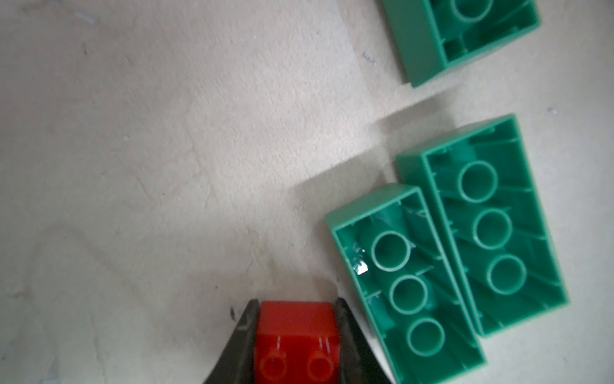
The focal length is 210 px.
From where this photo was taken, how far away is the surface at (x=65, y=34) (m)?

0.089 m

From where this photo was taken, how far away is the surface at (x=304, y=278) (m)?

0.096 m

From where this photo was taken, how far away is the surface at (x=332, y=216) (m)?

0.083 m

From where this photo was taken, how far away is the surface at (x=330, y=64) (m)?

0.089 m

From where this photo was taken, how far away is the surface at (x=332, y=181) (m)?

0.093 m

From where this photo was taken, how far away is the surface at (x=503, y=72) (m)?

0.089 m

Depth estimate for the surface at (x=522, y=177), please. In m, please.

0.071 m

